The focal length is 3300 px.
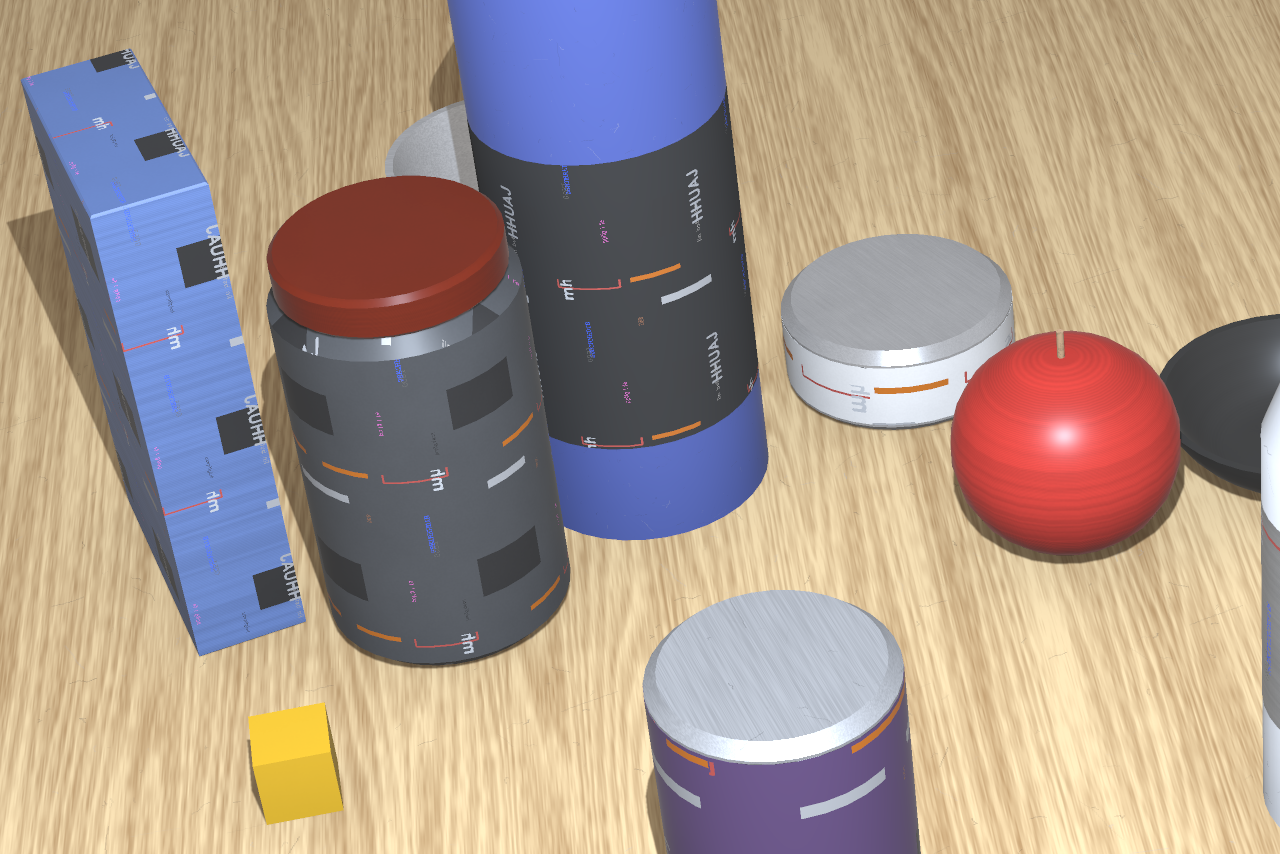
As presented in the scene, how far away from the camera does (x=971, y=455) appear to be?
3.620ft

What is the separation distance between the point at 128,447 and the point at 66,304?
0.199 meters

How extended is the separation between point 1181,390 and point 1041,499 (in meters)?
0.103

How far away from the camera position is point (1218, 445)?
116.2 centimetres

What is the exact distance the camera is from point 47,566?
3.911 ft

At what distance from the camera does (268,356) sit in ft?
4.222

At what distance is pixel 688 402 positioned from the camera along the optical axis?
113.5cm

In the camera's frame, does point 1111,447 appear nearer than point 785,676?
No

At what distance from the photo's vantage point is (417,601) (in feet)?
3.599

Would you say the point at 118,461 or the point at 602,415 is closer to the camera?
the point at 602,415

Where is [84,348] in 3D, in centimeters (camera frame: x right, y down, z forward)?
(-22.0, -3.1, 130.7)

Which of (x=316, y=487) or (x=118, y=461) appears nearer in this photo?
(x=316, y=487)

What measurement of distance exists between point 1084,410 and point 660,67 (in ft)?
0.589

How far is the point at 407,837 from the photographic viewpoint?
1.052m

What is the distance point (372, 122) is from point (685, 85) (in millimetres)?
377

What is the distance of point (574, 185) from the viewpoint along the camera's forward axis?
1080mm

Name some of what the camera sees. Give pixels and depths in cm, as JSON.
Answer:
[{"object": "cube", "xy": [295, 763], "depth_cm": 105.2}, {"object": "can", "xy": [894, 328], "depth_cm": 119.1}]

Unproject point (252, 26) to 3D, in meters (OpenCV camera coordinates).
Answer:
(-0.177, -0.183, 1.511)
